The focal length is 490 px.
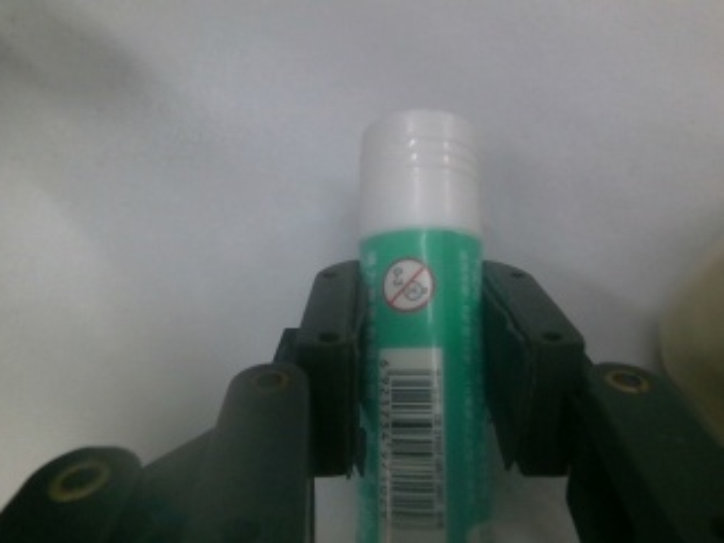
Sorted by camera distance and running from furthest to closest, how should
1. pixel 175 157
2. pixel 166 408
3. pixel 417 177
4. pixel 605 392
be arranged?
1. pixel 175 157
2. pixel 166 408
3. pixel 417 177
4. pixel 605 392

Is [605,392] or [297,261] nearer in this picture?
[605,392]

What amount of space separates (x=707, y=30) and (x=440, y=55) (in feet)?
0.244

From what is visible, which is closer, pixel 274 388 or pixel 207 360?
pixel 274 388

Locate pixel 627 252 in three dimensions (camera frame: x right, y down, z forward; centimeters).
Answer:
(6.5, -0.5, 11.8)

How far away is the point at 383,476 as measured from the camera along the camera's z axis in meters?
0.072

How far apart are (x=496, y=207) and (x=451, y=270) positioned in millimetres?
55

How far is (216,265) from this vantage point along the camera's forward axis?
0.438 feet

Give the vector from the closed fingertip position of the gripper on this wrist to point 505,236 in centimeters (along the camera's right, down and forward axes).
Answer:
(2.4, -1.5, 1.2)

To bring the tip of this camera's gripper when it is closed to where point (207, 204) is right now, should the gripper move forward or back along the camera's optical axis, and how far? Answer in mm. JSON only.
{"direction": "forward", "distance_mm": 27}

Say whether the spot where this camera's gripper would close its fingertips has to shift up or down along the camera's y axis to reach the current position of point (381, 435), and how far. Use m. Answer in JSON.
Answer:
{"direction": "down", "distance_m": 0.018}

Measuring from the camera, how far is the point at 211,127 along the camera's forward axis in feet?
0.483

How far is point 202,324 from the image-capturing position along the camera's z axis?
0.423ft

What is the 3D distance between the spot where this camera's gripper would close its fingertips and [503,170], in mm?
45

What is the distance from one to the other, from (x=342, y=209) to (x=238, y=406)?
3.15 inches

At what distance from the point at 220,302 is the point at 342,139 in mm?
56

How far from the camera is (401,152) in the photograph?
8.4cm

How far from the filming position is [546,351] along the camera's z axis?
0.066m

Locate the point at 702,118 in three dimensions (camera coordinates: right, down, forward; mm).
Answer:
(90, -40, 126)

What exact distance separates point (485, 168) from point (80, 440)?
0.410 feet

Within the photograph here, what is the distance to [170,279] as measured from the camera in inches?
5.28

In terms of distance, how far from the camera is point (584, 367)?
0.221 ft

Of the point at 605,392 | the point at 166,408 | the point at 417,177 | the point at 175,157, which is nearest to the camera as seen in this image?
the point at 605,392

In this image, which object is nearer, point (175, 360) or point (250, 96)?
point (175, 360)

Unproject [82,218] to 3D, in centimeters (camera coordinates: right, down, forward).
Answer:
(-8.1, -1.5, 14.4)

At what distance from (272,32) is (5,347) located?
4.69 inches

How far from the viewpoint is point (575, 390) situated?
0.217 feet
